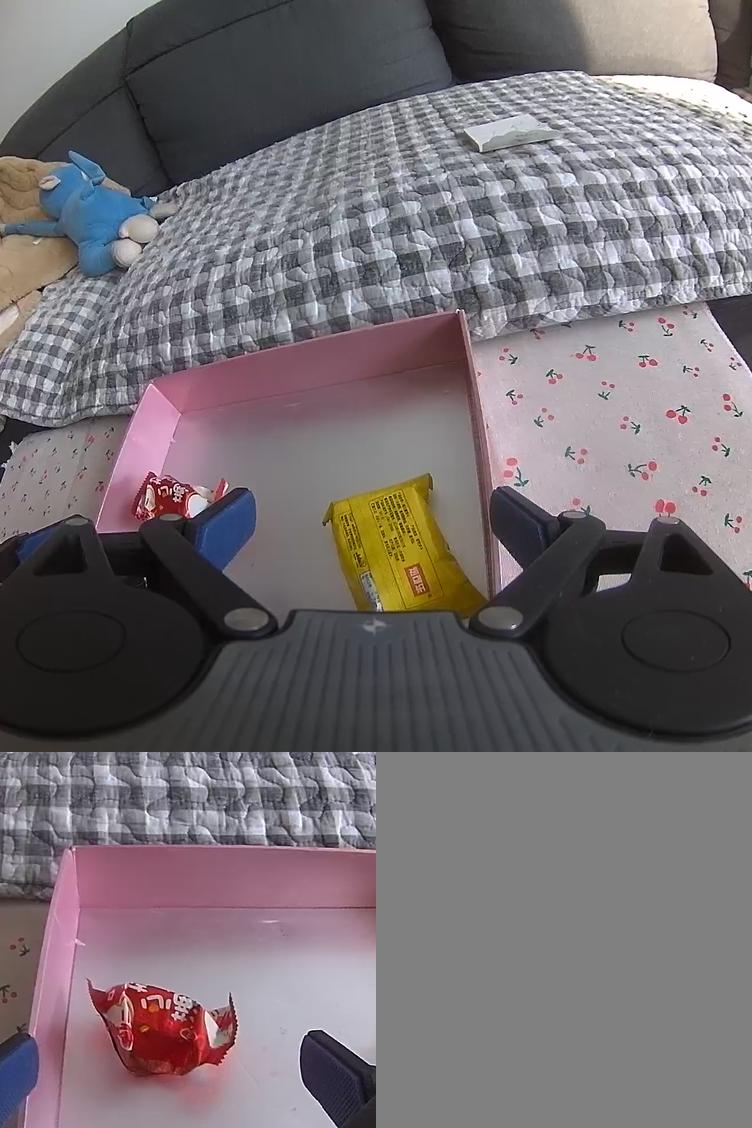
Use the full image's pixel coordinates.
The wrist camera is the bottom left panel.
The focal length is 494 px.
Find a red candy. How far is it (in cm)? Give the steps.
Position in the image: (163, 1026)
Opposite edges: (105, 1027), (236, 1036)
Apparent size = √((236 - 105)² + (1036 - 1027)²) = 131 px
Physical size ≈ 5.5 cm
Depth = focal length × physical size / apparent size = 494 × 5.5 / 131 = 20.7 cm
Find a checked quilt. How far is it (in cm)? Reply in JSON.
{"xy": [170, 762], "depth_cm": 32.1}
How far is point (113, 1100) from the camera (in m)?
0.206
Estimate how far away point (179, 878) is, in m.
0.282
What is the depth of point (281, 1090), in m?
0.212
